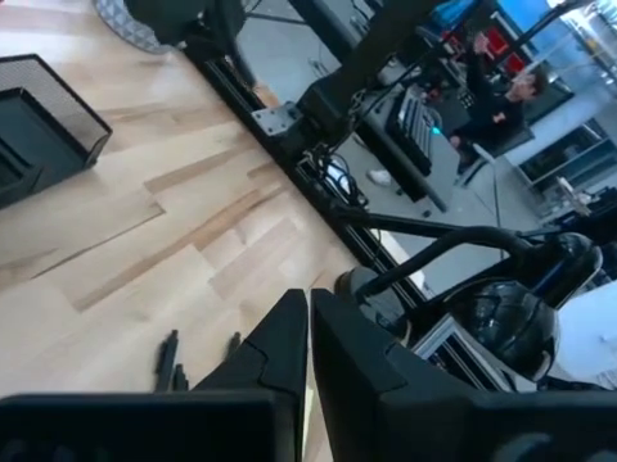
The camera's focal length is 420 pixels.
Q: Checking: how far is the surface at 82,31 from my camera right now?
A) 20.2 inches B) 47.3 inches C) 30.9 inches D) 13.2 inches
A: A
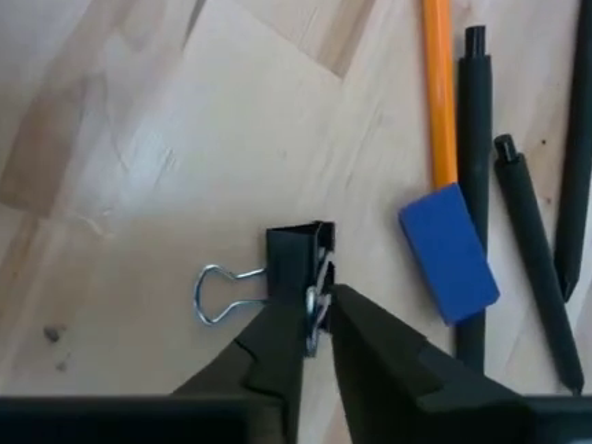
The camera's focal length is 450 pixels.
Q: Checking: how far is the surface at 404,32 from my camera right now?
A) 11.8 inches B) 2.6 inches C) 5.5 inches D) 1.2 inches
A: C
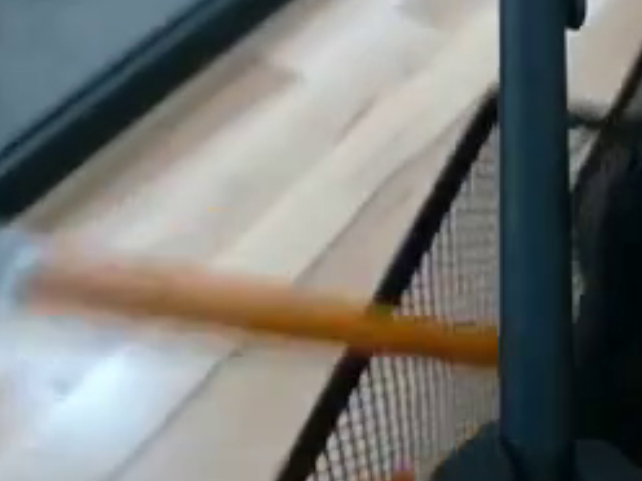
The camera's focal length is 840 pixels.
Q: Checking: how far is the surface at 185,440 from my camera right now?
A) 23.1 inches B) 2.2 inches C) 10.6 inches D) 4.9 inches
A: C
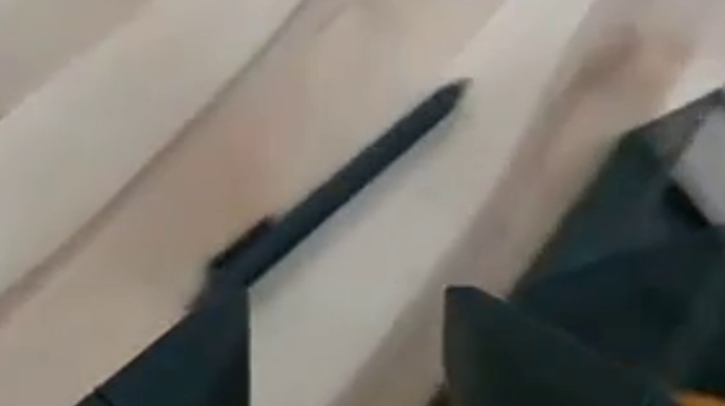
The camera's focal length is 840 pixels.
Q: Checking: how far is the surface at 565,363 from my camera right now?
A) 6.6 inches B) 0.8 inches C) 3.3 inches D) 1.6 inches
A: C
